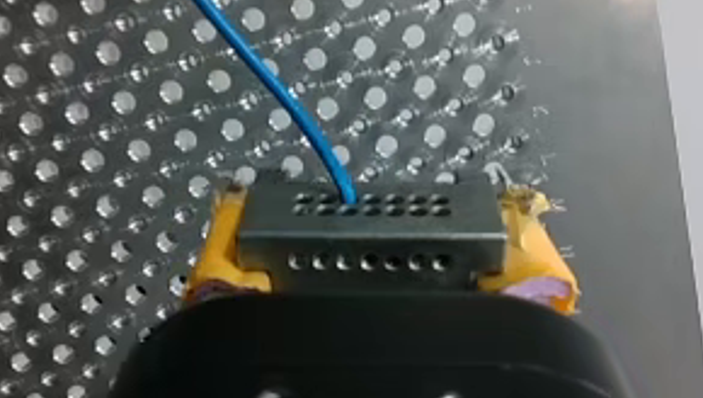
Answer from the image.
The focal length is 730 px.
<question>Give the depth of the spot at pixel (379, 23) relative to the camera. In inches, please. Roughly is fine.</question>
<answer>Maybe 12 in.</answer>
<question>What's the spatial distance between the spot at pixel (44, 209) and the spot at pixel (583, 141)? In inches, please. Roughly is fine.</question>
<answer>About 9 in, straight-line.</answer>
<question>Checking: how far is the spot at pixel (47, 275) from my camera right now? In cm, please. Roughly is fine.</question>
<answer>Around 32 cm.</answer>
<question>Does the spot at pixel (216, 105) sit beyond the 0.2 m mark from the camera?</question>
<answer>yes</answer>
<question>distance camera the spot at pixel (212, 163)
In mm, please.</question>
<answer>The spot at pixel (212, 163) sits about 308 mm away.</answer>
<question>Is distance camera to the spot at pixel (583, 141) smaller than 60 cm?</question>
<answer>yes</answer>
